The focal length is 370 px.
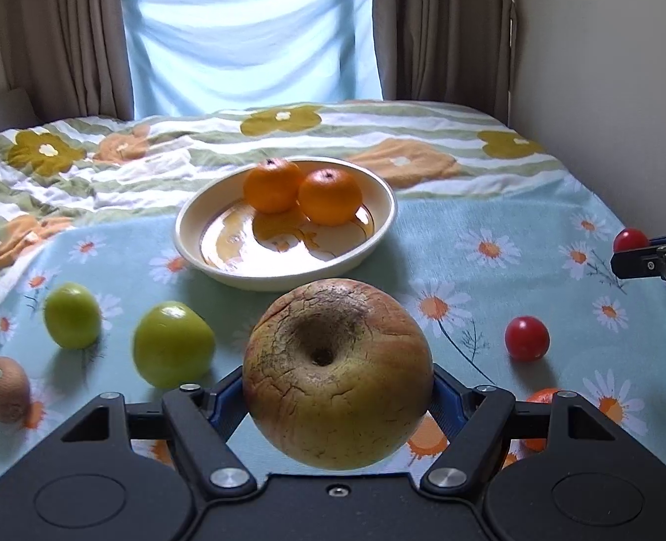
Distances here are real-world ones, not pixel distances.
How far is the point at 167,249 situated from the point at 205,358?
17.4 centimetres

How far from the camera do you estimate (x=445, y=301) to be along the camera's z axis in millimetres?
273

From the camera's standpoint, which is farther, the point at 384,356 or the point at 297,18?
the point at 297,18

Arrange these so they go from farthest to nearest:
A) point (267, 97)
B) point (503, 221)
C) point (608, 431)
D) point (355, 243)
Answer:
point (267, 97)
point (503, 221)
point (355, 243)
point (608, 431)

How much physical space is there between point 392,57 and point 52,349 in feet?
4.931

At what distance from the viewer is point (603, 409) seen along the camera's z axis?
187 mm

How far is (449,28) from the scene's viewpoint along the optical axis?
118.9 centimetres

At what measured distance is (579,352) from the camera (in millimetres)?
225

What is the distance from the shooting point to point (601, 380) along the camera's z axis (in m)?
0.204

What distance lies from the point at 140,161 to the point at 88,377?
978 millimetres

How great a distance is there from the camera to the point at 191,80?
1421mm

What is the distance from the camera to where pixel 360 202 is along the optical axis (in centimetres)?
33.3

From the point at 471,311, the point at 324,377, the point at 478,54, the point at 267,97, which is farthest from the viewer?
the point at 267,97

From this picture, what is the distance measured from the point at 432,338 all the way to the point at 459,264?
3.49 inches

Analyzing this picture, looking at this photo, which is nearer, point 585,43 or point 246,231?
point 246,231

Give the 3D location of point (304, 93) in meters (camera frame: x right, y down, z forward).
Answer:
(-0.127, -0.788, 1.502)

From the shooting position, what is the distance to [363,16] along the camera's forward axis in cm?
130.4

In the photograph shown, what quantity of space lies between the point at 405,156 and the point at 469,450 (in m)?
0.885

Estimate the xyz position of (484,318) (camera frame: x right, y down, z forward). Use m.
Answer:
(0.113, 0.035, 0.258)

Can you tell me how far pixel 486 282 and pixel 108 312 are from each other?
326 millimetres

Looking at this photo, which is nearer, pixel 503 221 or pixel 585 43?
pixel 503 221

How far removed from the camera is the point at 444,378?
11.6cm

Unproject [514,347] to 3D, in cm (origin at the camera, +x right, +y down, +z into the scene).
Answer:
(12.0, 4.9, 21.9)
